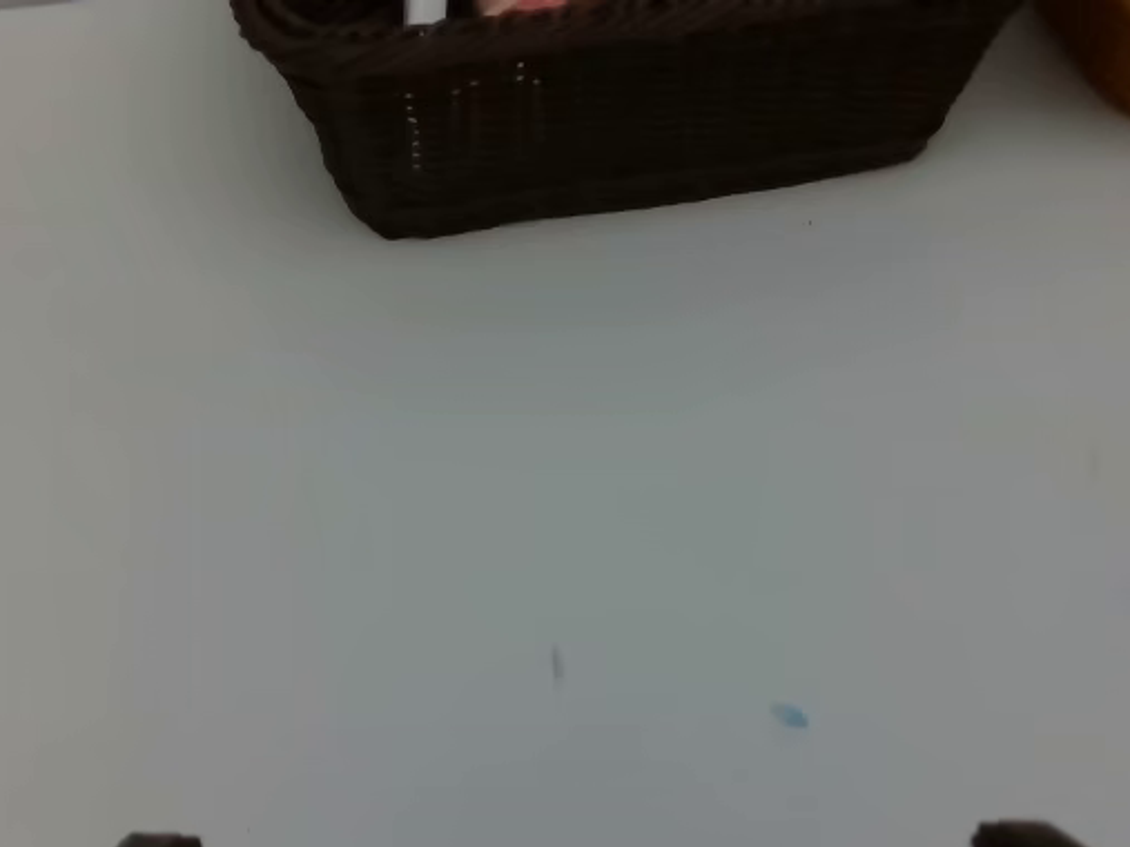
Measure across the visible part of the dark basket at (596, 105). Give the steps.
True size ≈ 24.8 cm
Opposite edges: (310, 119), (943, 119)
Size in pixels = 943 − 310 = 633 px
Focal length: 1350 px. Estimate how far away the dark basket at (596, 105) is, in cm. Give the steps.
Distance = focal length × true size / size in pixels = 1350 × 24.8 / 633 = 52.9 cm
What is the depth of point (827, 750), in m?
0.408
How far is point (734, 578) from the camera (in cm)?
44.6
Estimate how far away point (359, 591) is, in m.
0.440
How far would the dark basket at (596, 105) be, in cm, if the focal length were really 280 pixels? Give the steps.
Distance = focal length × true size / size in pixels = 280 × 24.8 / 633 = 11.0 cm
